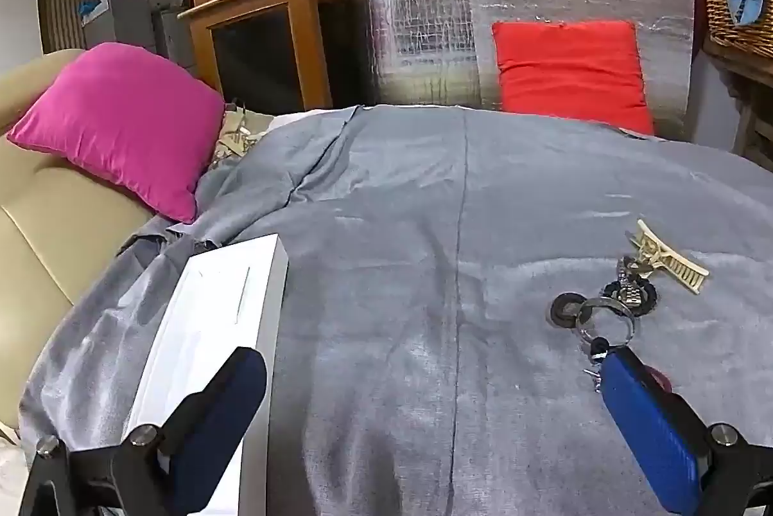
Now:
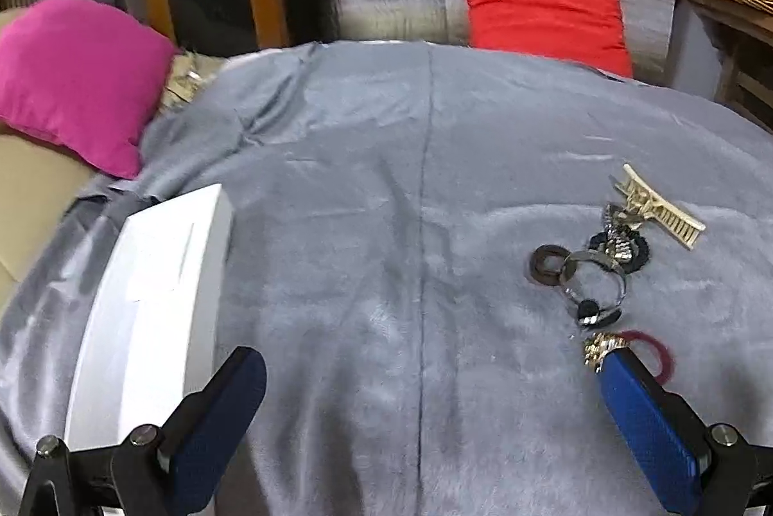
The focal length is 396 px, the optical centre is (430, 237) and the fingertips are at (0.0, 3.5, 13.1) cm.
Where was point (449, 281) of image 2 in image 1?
[481, 325]
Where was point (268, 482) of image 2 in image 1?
[318, 487]
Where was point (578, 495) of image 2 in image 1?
[588, 502]
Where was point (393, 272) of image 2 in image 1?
[433, 317]
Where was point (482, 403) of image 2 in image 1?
[507, 424]
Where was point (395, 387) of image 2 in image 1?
[433, 410]
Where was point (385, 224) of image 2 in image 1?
[426, 276]
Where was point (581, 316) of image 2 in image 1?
[594, 352]
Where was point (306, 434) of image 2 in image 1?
[354, 447]
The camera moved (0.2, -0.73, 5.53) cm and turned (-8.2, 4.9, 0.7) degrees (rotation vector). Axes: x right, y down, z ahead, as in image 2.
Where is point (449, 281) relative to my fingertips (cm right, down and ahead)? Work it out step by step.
Match in image 1: (481, 325)
Lens distortion: too large to triangulate
Estimated depth ~ 33.4 cm
Right of the camera = (x - centre x) * depth / focal length = (449 - 430) * 33.4 / 396 = 1.6 cm
Down from the camera = (y - centre y) * depth / focal length = (281 - 237) * 33.4 / 396 = 3.7 cm
Offset = (right, down, depth) - fingertips = (1.6, 3.7, 33.4) - (0.0, 3.5, 13.1) = (1.6, 0.2, 20.3) cm
Would closing now pinch that exact spot? no
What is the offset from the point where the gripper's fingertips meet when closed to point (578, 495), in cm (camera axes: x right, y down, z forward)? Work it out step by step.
Match in image 1: (588, 502)
Lens distortion: too large to triangulate
Estimated depth ~ 19.0 cm
Right of the camera ~ 9.0 cm
Down from the camera ~ 15.6 cm
Offset = (right, down, depth) - fingertips = (9.0, 15.6, 19.0) - (0.0, 3.5, 13.1) = (9.0, 12.1, 5.9) cm
Would closing now pinch that exact spot? no
